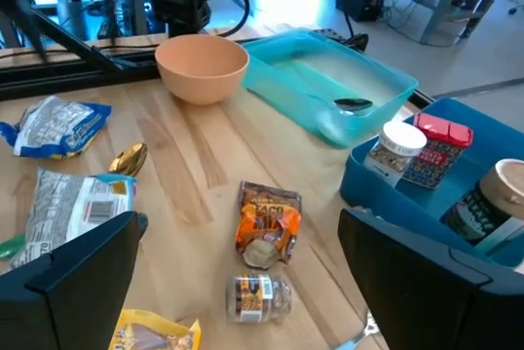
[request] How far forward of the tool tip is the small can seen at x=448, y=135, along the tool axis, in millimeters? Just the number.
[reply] 277
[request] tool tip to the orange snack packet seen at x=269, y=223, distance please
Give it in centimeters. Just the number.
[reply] 24.3
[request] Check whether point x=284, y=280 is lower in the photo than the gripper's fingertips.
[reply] Yes.
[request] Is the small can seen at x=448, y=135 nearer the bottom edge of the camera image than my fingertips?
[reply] No.
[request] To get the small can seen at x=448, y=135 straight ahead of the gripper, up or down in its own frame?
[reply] down
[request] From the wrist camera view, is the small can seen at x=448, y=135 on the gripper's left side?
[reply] No.
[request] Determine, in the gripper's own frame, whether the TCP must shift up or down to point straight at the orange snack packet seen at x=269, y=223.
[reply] down
